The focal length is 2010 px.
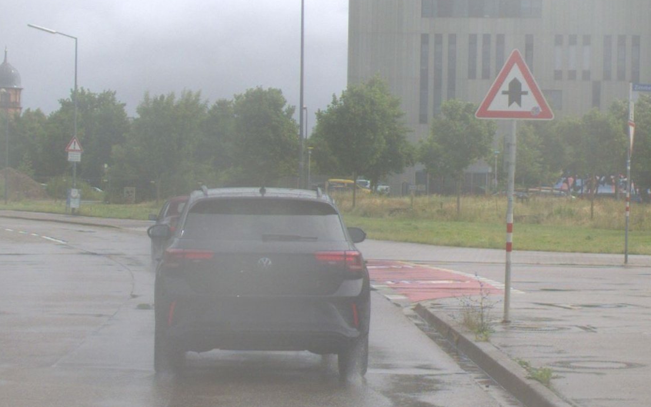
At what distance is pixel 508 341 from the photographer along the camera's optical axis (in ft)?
61.5

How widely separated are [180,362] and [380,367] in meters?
1.54

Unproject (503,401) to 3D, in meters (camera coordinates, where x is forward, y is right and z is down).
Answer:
(15.10, 1.33, 1.47)

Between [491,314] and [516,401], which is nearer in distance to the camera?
[516,401]

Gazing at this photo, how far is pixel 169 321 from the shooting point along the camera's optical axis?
15.6 meters

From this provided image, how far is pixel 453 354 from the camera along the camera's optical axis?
62.1ft

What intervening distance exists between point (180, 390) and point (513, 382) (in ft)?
9.09

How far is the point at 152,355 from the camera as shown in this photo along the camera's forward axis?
609 inches

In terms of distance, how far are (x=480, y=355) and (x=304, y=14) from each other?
4.29 metres

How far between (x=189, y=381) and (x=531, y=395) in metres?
2.67

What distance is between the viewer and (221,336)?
51.0ft

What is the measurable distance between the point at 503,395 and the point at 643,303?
5.56 m

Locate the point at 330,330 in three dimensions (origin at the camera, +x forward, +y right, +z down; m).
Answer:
(15.60, 0.03, 0.97)

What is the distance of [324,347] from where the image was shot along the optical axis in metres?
15.6

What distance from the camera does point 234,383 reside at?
15626 millimetres

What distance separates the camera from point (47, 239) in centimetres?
1560

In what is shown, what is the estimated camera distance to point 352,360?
16.0 m

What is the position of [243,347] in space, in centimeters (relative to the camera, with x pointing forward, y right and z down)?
(1559, -64, 111)

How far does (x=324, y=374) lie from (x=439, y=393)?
932 mm

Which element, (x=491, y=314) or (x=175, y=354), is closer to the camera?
(x=175, y=354)
